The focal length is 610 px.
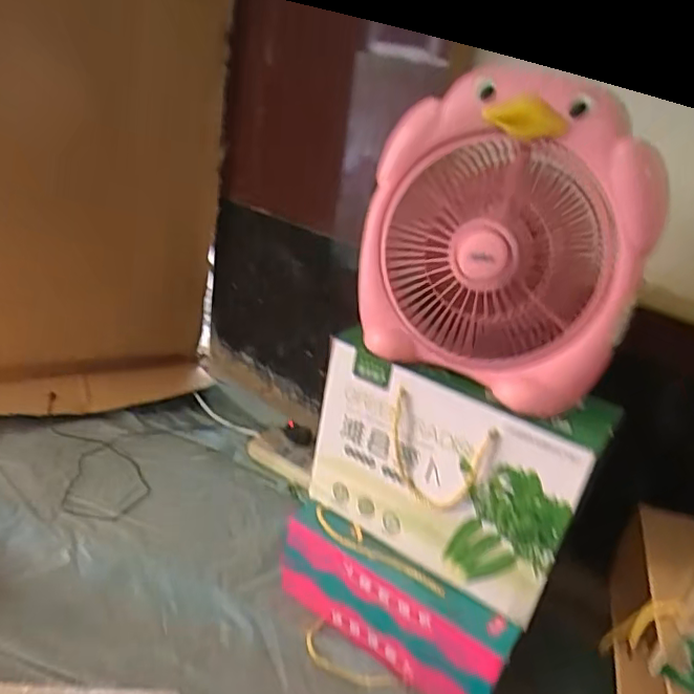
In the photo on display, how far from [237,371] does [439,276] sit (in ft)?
2.587

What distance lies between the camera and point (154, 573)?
926 mm

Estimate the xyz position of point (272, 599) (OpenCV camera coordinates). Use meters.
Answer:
(-0.115, 0.388, 0.939)

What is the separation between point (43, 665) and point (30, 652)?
37 millimetres

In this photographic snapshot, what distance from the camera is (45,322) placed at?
1.281 metres

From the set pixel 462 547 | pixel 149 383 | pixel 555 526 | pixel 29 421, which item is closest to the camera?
pixel 555 526

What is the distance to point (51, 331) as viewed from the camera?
4.263ft

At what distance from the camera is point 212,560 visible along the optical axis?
1.005 metres

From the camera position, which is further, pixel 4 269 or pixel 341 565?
pixel 4 269

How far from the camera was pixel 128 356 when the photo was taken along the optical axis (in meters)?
1.381

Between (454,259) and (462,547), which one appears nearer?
(454,259)

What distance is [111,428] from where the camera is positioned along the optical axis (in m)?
1.230

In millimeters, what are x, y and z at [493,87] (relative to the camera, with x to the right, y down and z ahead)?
(156, -277, 651)

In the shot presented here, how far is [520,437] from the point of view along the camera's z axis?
2.345 ft

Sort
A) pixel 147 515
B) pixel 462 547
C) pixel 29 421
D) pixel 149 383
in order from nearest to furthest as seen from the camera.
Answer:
pixel 462 547 < pixel 147 515 < pixel 29 421 < pixel 149 383

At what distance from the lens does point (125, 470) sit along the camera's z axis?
3.734ft

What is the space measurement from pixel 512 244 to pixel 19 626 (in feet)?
2.643

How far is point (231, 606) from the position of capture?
2.908ft

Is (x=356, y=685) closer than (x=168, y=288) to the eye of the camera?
Yes

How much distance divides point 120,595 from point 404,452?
0.465 m

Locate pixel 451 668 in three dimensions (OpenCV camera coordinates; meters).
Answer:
(0.132, 0.405, 0.770)

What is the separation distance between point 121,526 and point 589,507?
2.593 ft

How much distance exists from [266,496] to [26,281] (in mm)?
625
